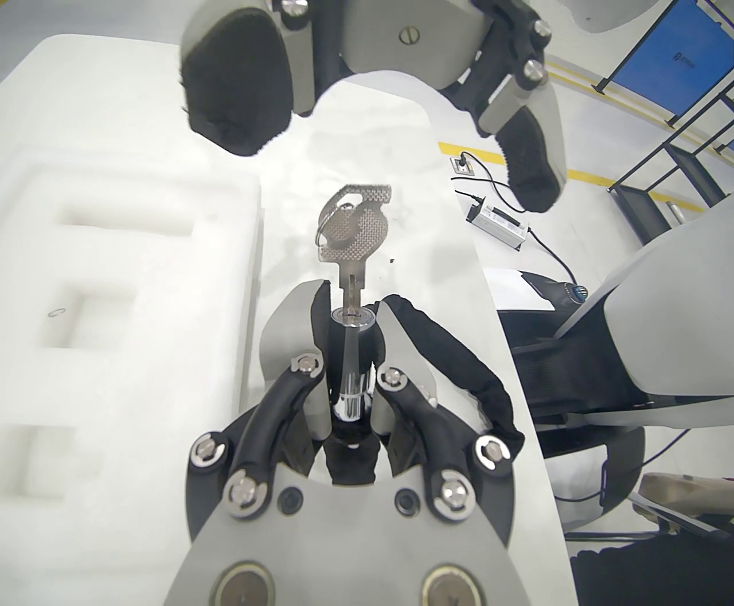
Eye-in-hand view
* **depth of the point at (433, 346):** 25.2 centimetres
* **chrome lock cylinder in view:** YES
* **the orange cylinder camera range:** orange cylinder not found
